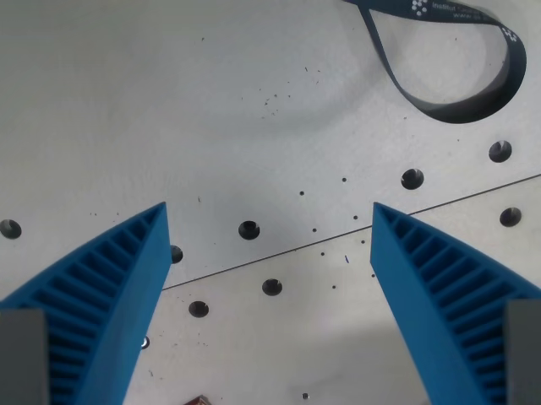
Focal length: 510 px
<question>From where this photo was taken, how far away is the dark blue looped strap at (461, 105)?</question>
<answer>390 millimetres</answer>
<question>please estimate depth for the bare grey metal table at (127, 101)</question>
<answer>383 millimetres</answer>
<question>270 millimetres: is pixel (278, 181) farther than that from the camera?</question>
<answer>Yes</answer>
<question>Checking: how far is pixel (161, 87) from my camera right now?</question>
<answer>379 millimetres</answer>
